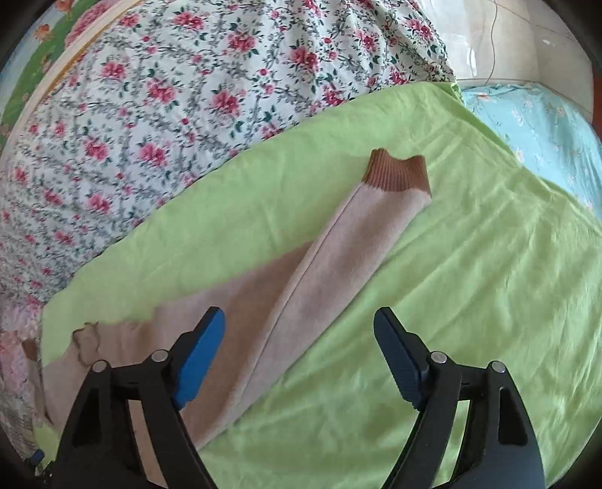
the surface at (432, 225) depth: 19.2 centimetres.
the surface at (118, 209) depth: 31.5 centimetres.
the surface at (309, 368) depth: 16.0 centimetres.
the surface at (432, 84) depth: 27.8 centimetres.
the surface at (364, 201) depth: 23.6 centimetres.
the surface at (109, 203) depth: 30.4 centimetres.
